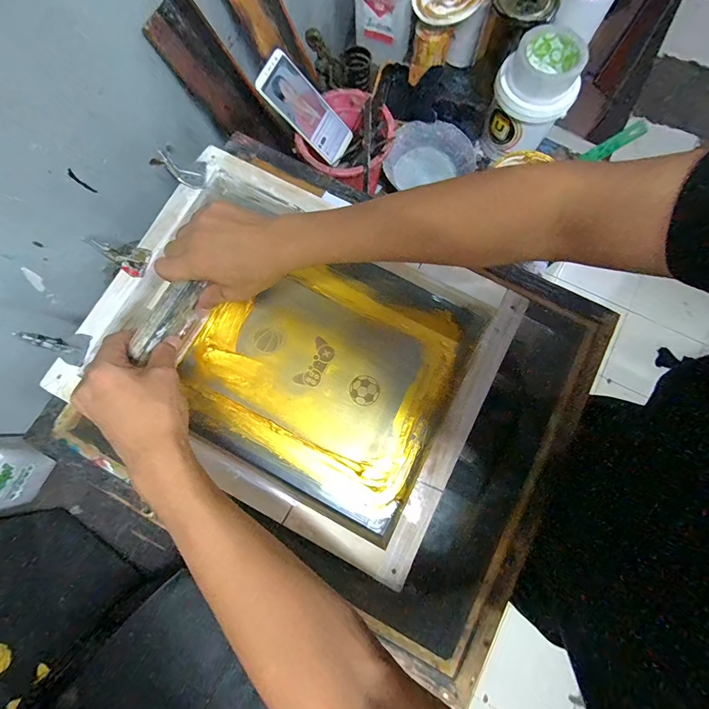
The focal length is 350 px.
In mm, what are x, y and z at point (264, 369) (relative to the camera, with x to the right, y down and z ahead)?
(-114, 19, 442)

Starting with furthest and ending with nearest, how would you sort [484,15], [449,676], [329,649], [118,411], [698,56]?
[698,56]
[484,15]
[449,676]
[118,411]
[329,649]

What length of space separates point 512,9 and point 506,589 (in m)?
0.861

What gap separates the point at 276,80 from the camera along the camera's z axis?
50.4cm

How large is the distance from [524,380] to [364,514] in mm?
269

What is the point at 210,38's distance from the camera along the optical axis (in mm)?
494

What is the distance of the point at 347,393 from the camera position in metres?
0.436

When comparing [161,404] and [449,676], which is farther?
[449,676]

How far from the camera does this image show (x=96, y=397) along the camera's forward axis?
0.935 ft

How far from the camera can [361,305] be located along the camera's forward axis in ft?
1.512

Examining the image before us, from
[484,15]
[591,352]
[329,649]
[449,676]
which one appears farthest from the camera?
[484,15]

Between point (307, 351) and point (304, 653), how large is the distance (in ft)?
0.971

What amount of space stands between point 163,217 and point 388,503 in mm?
453

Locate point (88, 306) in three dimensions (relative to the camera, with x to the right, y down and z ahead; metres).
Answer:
(-0.417, -0.076, 0.547)

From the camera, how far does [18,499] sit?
20.83 inches

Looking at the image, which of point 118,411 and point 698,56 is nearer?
point 118,411

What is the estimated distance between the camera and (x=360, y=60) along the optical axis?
0.641m

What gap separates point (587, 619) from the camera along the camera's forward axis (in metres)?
0.361

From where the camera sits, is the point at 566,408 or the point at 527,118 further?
the point at 527,118

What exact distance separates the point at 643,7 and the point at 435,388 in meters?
2.244

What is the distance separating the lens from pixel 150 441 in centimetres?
27.9

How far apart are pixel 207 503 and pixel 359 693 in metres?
0.162

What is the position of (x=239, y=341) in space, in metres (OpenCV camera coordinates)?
(-0.148, -0.017, 0.448)
